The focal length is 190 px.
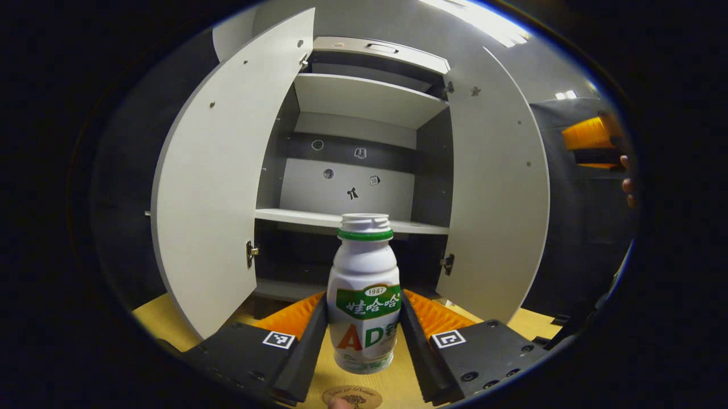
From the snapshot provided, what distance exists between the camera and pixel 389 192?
0.693 m

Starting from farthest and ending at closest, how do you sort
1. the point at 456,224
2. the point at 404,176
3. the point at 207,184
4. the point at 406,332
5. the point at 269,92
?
the point at 404,176 → the point at 456,224 → the point at 269,92 → the point at 207,184 → the point at 406,332

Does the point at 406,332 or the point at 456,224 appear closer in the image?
the point at 406,332

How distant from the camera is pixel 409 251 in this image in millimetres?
632

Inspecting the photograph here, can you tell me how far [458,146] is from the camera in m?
0.420

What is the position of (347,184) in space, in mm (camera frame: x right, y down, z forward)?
(-56, -91, 663)

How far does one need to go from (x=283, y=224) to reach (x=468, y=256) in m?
0.557

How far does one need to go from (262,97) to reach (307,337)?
389 mm

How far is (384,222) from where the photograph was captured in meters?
0.122

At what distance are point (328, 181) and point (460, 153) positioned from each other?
17.93 inches

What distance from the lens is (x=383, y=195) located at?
2.260ft

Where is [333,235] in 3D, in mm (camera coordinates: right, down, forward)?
(-101, 113, 612)

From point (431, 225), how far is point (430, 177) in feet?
0.623

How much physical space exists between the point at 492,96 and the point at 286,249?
79.2cm

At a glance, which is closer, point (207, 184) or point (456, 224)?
point (207, 184)

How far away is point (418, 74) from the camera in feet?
1.561

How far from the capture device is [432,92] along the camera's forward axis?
540 mm

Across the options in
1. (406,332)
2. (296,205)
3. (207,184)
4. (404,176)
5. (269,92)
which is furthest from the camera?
(404,176)

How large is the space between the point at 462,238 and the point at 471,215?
0.220ft

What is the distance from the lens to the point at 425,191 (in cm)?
60.9

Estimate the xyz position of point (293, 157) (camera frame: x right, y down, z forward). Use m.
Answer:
(-0.258, -0.208, 0.621)

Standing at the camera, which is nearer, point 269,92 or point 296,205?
point 269,92

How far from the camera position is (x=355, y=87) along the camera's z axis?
450mm
